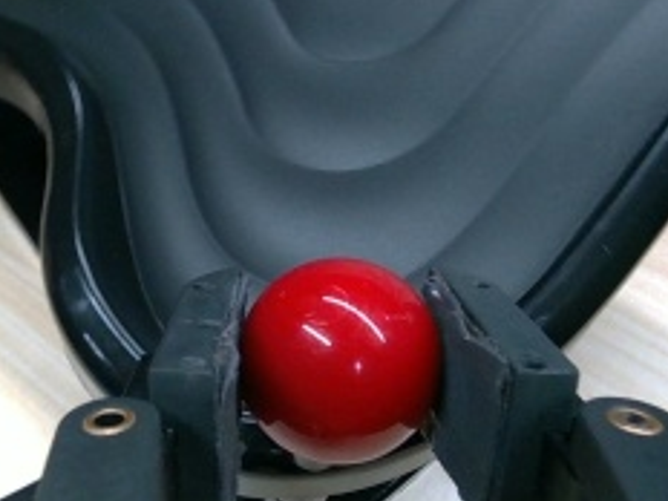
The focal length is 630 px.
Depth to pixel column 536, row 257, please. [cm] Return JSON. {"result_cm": 14.3}
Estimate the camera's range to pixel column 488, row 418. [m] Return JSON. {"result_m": 0.080}
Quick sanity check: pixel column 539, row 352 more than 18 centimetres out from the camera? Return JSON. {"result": false}
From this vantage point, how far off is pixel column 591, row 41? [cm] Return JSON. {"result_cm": 15.6}
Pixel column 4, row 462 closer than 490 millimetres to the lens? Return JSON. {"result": true}
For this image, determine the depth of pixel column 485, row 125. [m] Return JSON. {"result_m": 0.164}
